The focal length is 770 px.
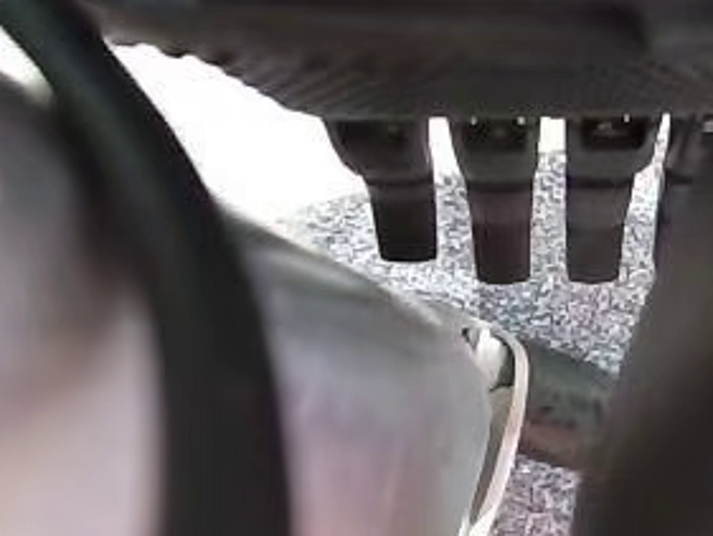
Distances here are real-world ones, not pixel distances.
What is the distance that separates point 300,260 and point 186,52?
0.95 inches

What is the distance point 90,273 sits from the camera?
0.07 m

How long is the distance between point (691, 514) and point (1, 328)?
0.203 feet

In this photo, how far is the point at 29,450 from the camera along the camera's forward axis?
0.235ft

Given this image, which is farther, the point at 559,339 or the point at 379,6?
the point at 559,339

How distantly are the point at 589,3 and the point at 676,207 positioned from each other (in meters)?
0.09

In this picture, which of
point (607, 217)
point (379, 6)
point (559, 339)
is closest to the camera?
point (379, 6)

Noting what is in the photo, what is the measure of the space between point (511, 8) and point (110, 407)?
0.151ft

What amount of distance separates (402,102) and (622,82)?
2.4 cm

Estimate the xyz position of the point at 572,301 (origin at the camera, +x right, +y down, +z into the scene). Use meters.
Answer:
(0.146, 0.023, 0.509)

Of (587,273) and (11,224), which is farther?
(587,273)

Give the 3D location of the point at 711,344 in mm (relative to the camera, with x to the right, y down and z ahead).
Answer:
(30, 7, 61)

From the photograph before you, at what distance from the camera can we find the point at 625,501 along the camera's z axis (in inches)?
2.97

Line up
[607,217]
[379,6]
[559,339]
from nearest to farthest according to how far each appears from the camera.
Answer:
[379,6], [607,217], [559,339]

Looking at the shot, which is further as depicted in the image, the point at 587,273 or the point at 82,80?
the point at 587,273

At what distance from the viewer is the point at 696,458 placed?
0.07m

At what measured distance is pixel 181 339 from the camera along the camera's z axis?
0.07 metres

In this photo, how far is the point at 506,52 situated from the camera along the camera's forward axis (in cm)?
6.8

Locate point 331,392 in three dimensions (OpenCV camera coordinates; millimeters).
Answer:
(-2, 13, 82)

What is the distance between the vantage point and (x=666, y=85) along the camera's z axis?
0.07 meters

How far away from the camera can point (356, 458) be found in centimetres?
8.7

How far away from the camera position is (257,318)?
76mm

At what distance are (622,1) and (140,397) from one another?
0.05 metres
